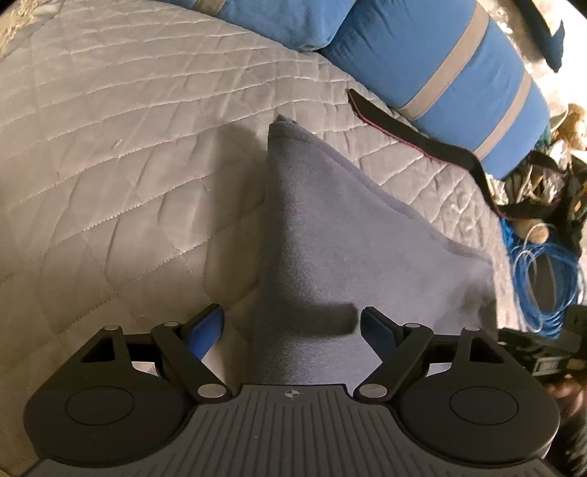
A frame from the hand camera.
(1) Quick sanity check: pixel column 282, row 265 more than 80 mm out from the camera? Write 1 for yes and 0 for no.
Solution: 1
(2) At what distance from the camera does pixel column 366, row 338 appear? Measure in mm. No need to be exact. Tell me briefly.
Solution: Approximately 138 mm.
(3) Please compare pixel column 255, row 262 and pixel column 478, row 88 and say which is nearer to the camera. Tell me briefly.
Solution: That's pixel column 255, row 262.
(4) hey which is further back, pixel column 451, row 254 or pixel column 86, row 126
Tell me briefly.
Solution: My answer is pixel column 451, row 254.
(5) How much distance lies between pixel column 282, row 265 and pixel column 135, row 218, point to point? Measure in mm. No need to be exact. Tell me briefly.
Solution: Looks like 96 mm.
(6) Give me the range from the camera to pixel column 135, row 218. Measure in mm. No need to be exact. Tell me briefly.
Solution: Around 149 mm.
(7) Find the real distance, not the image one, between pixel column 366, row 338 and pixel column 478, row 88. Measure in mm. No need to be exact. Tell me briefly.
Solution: Looks like 545 mm.
